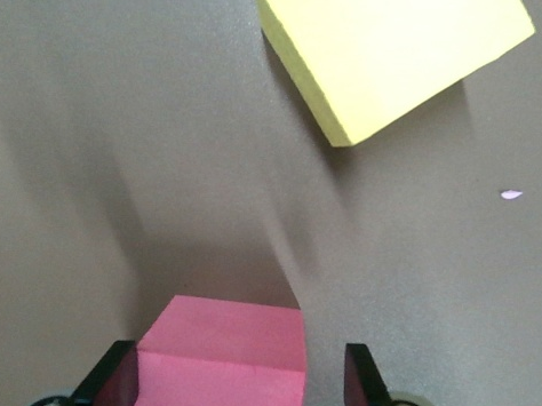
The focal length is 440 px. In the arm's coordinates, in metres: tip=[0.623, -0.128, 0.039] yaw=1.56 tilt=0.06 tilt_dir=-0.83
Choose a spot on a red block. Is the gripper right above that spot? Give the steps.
Red block: pixel (222, 383)
Going straight down, the gripper lands at: (242, 373)
Offset right in the image ≈ -0.005 m
Offset up in the image ≈ 0.006 m, after correcting for the viewing angle (in raw pixels, the point is below the landing spot)
Image right, in the arm's axes = (cos(yaw), sin(yaw)) = (cos(1.56), sin(1.56)) = (0.011, 1.000)
Image up, in the arm's axes = (-sin(yaw), cos(yaw)) = (-1.000, 0.011)
Move = offset right × image right + offset up × image up = -0.005 × (0.011, 1.000) + 0.006 × (-1.000, 0.011) = (-0.006, -0.005) m
New position = tip + move = (0.623, -0.128) + (-0.006, -0.005) = (0.617, -0.133) m
Distance to move = √((-0.006)² + (-0.005)²) = 0.008 m
Lined up (within 0.02 m)? 0.008 < 0.02, so yes
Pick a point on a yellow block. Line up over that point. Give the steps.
Yellow block: pixel (389, 28)
Going straight down, the gripper lands at: (242, 373)
Offset right in the image ≈ 0.048 m
Offset up in the image ≈ 0.118 m
Image right, in the arm's axes = (cos(yaw), sin(yaw)) = (cos(1.56), sin(1.56)) = (0.011, 1.000)
Image up, in the arm's axes = (-sin(yaw), cos(yaw)) = (-1.000, 0.011)
Move = offset right × image right + offset up × image up = 0.048 × (0.011, 1.000) + 0.118 × (-1.000, 0.011) = (-0.117, 0.049) m
New position = tip + move = (0.623, -0.128) + (-0.117, 0.049) = (0.506, -0.079) m
Distance to move = √((-0.117)² + 0.049²) = 0.127 m
Lined up to begin with (within 0.02 m)? 0.127 ≥ 0.02, so no
